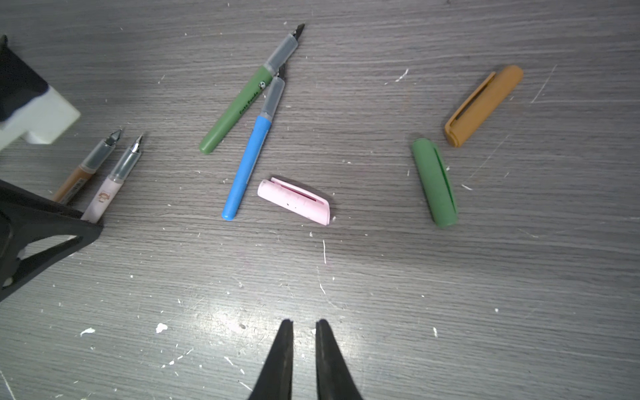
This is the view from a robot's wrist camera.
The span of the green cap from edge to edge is 0.018 metres.
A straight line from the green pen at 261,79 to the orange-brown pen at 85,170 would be 0.176 metres long.
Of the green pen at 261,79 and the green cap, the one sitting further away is the green pen.
